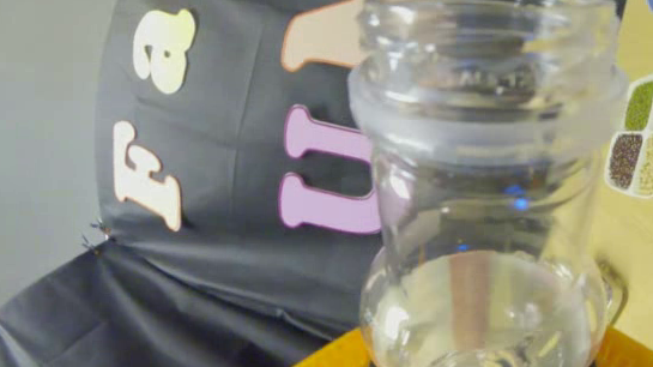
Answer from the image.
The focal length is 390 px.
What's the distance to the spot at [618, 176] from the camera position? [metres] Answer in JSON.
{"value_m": 0.345}
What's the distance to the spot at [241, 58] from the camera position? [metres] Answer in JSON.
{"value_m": 0.877}
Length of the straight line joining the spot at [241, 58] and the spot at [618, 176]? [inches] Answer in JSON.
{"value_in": 32.3}
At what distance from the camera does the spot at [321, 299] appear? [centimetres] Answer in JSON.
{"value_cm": 99.3}
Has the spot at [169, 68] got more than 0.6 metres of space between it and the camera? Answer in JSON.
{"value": true}
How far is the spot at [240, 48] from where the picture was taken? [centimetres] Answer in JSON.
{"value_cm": 87.2}
